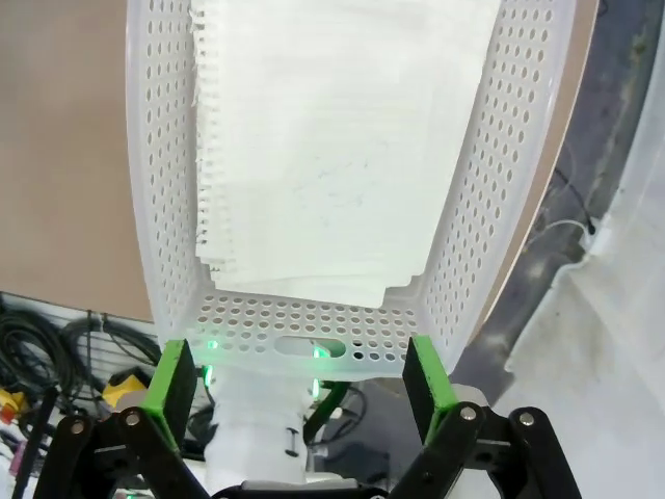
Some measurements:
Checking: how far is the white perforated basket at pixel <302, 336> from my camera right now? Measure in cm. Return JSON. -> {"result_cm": 27.7}
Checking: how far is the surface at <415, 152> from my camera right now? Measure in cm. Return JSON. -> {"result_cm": 24.9}
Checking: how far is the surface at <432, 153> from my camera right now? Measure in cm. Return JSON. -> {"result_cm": 24.9}
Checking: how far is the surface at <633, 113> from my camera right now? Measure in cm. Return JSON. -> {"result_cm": 101.9}
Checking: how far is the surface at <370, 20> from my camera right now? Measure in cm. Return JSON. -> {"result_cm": 19.9}
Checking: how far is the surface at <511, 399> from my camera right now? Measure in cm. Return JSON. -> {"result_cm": 152.2}
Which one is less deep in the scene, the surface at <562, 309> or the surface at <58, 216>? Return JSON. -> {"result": "surface at <58, 216>"}
